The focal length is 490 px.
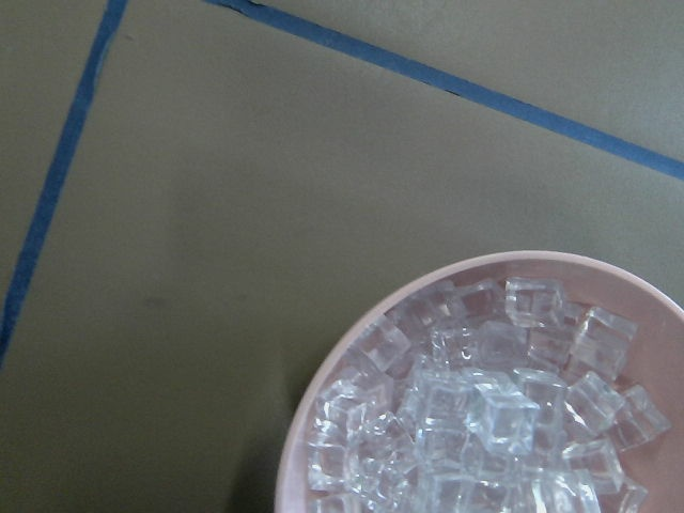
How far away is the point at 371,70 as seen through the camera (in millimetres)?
284

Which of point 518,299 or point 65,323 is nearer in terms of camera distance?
point 518,299

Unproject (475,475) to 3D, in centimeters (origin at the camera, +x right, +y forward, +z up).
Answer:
(6.4, 24.1, -10.7)

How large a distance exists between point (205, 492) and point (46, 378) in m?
0.109

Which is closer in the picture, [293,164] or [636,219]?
[293,164]

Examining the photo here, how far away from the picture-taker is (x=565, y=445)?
24.7 cm

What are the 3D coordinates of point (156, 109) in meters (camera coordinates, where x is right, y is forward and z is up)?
(-0.103, 0.271, 0.080)

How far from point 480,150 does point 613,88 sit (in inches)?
3.68

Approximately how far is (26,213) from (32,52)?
86 mm

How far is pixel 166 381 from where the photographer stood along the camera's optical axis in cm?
27.8

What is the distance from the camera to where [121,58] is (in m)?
0.268

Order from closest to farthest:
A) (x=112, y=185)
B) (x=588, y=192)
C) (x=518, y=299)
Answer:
(x=518, y=299)
(x=112, y=185)
(x=588, y=192)

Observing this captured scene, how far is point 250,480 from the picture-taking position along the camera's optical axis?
28.4 cm

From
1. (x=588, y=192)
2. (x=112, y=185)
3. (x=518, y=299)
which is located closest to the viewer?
(x=518, y=299)

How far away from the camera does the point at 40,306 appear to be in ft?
0.882

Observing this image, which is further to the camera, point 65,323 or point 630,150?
point 630,150

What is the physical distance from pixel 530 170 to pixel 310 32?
0.499ft

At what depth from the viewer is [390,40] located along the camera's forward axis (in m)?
0.285

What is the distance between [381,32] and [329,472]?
239 millimetres

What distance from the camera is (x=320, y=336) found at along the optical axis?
0.936 feet

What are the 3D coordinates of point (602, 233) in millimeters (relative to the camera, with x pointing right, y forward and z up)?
(160, 305, 13)

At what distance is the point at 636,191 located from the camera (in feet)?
1.004
